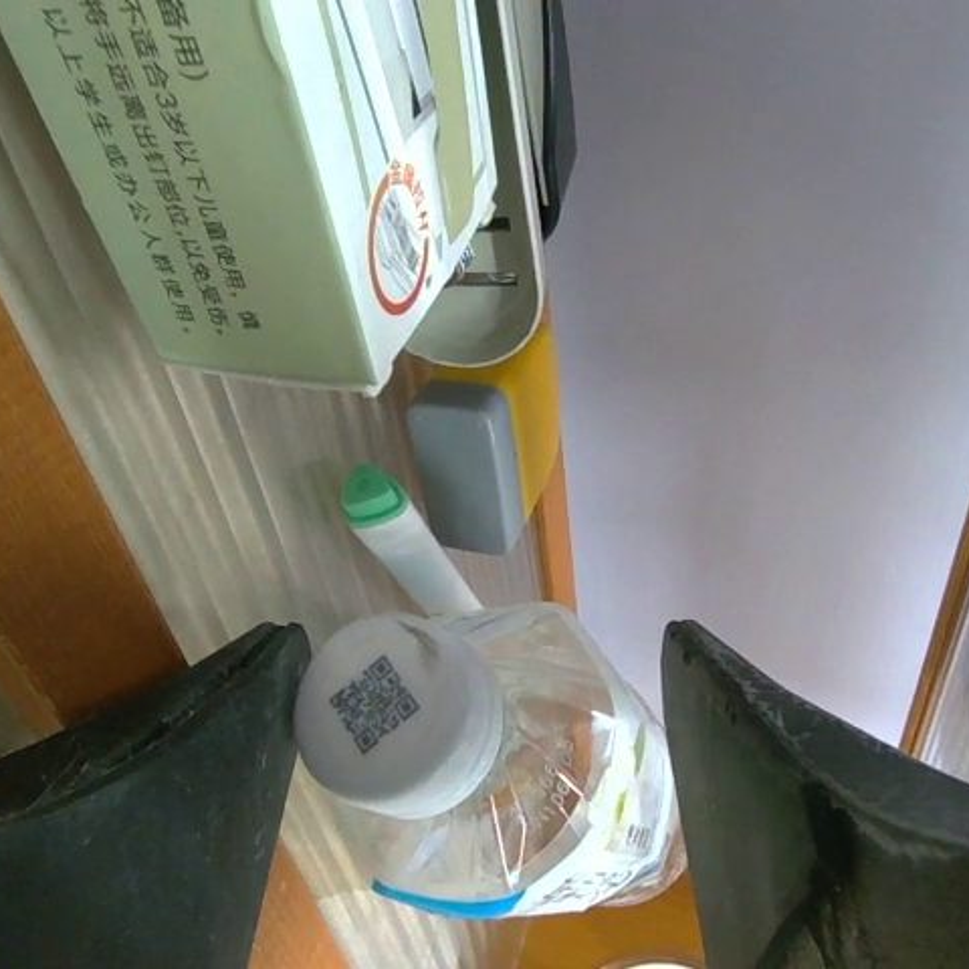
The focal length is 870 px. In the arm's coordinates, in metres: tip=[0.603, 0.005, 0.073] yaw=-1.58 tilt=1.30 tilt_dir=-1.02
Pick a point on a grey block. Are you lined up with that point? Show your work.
Grey block: pixel (469, 465)
Where the gripper would land, going straight down: (480, 634)
Gap right in the picture ≈ 0.050 m
Gap up in the picture ≈ 0.014 m
Picture right, in the arm's axes = (cos(yaw), sin(yaw)) = (cos(-1.58), sin(-1.58)) = (-0.009, -1.000)
Picture up, in the arm's axes = (-sin(yaw), cos(yaw)) = (1.000, -0.009)
Move = gap right × picture right + gap up × picture up = 0.050 × (-0.009, -1.000) + 0.014 × (1.000, -0.009) = (0.014, -0.050) m
New position = tip + move = (0.603, 0.005) + (0.014, -0.050) = (0.617, -0.045) m
Length of the move = √(0.014² + (-0.050)²) = 0.052 m
Lined up (within 0.02 m)? 0.052 ≥ 0.02, so no
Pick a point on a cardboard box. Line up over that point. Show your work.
Cardboard box: pixel (241, 182)
Where the gripper would land, going straight down: (480, 634)
Gap right in the picture ≈ -0.046 m
Gap up in the picture ≈ 0.071 m
Picture right, in the arm's axes = (cos(yaw), sin(yaw)) = (cos(-1.58), sin(-1.58)) = (-0.009, -1.000)
Picture up, in the arm's axes = (-sin(yaw), cos(yaw)) = (1.000, -0.009)
Move = gap right × picture right + gap up × picture up = -0.046 × (-0.009, -1.000) + 0.071 × (1.000, -0.009) = (0.071, 0.045) m
New position = tip + move = (0.603, 0.005) + (0.071, 0.045) = (0.674, 0.050) m
Length of the move = √(0.071² + 0.045²) = 0.084 m
Lined up already (within 0.02 m)? 0.084 ≥ 0.02, so no
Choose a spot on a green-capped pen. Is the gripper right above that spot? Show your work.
Green-capped pen: pixel (392, 527)
Where the gripper would land, going straight down: (480, 634)
Gap right in the picture ≈ 0.023 m, after correcting for the viewing angle (in raw pixels, the point is left of the landing spot)
Gap up in the picture ≈ 0.008 m
Picture right, in the arm's axes = (cos(yaw), sin(yaw)) = (cos(-1.58), sin(-1.58)) = (-0.009, -1.000)
Picture up, in the arm's axes = (-sin(yaw), cos(yaw)) = (1.000, -0.009)
Move = gap right × picture right + gap up × picture up = 0.023 × (-0.009, -1.000) + 0.008 × (1.000, -0.009) = (0.008, -0.023) m
New position = tip + move = (0.603, 0.005) + (0.008, -0.023) = (0.611, -0.018) m
Length of the move = √(0.008² + (-0.023)²) = 0.024 m
Lined up (within 0.02 m)? 0.024 ≥ 0.02, so no
